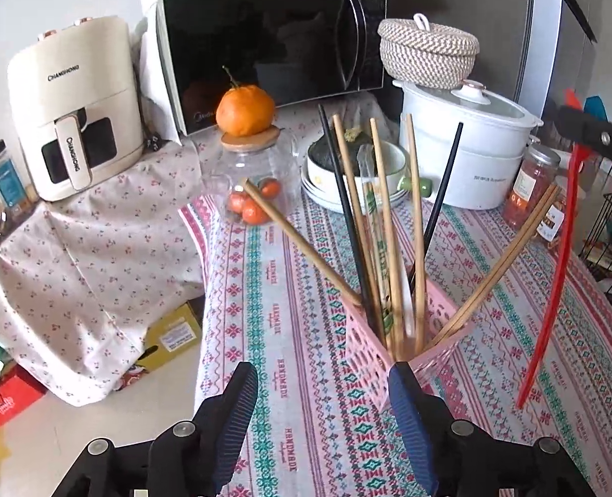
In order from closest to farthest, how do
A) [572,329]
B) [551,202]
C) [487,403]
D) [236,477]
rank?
[551,202]
[236,477]
[487,403]
[572,329]

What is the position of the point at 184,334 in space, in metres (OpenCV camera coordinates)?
(-0.271, 0.180, 0.620)

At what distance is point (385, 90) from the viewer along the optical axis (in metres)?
0.720

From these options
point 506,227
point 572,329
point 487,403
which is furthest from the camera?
point 506,227

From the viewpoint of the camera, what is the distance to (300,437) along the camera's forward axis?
0.776 ft

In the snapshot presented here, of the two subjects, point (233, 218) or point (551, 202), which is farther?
point (233, 218)

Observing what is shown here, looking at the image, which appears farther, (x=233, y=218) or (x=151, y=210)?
(x=151, y=210)

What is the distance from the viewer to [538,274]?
1.199 feet

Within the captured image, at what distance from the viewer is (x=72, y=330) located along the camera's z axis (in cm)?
45.2

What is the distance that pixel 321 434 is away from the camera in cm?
23.9

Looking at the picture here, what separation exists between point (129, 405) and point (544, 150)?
94.7 centimetres

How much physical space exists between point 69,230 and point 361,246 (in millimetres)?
504

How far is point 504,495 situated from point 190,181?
0.651 metres

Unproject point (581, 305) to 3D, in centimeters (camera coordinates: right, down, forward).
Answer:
(40.6, 6.7, 31.3)

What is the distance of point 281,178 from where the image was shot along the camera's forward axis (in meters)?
0.497

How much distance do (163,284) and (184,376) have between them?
0.694 ft

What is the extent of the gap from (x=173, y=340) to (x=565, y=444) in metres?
0.710

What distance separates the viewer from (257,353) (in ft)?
0.992

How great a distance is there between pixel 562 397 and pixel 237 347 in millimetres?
378

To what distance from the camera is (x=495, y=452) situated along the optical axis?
57 mm

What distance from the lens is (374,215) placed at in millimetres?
219

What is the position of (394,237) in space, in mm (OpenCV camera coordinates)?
(66, -9, 223)

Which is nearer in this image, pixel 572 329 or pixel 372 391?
pixel 372 391
